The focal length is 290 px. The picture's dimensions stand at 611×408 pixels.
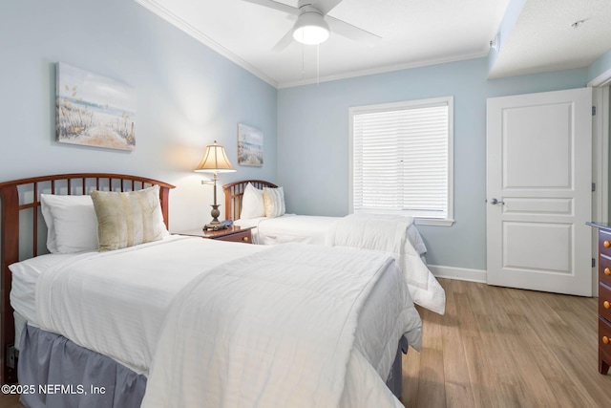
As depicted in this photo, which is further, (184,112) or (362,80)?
(362,80)

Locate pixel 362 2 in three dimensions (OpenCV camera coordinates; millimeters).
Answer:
(488, -1732, 2510)

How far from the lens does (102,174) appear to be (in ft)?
6.97

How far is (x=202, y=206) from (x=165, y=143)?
0.77 m

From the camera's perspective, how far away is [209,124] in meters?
3.21

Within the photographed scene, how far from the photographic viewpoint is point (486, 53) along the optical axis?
3.45 metres

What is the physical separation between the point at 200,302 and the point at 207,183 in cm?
233

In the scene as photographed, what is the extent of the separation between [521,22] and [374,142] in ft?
6.65

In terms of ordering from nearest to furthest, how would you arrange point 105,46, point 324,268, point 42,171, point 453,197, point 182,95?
1. point 324,268
2. point 42,171
3. point 105,46
4. point 182,95
5. point 453,197

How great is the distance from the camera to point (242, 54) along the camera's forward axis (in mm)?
3518

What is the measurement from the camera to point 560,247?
3111mm

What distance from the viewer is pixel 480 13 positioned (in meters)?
2.68

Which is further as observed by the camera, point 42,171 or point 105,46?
point 105,46

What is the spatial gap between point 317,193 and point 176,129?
87.7 inches

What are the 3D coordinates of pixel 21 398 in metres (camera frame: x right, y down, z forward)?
(-1.49, 1.02, 1.54)

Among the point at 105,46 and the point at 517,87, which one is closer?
the point at 105,46

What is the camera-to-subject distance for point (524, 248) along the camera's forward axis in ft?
10.6

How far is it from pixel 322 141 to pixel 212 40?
1.93 m

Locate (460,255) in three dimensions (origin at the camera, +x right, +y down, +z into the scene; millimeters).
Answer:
(1937, 644, 3645)

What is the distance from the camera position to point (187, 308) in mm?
1034

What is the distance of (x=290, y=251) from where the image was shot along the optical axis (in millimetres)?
1606

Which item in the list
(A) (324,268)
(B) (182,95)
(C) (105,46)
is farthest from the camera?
(B) (182,95)

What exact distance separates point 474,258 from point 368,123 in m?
2.22
